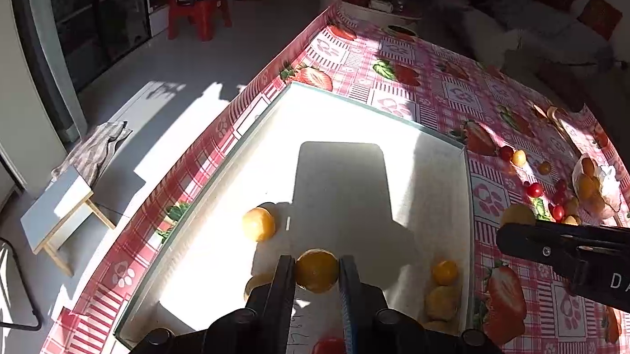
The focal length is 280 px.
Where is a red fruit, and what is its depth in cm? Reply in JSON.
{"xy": [504, 283], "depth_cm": 21.0}
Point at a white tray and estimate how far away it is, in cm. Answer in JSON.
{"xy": [360, 181], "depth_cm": 25.4}
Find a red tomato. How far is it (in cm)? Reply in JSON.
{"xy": [330, 350], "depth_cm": 14.4}
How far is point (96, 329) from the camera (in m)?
0.118
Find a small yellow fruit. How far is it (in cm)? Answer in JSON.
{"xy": [258, 222], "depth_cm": 19.0}
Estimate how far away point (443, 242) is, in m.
0.227
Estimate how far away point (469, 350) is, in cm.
5.9
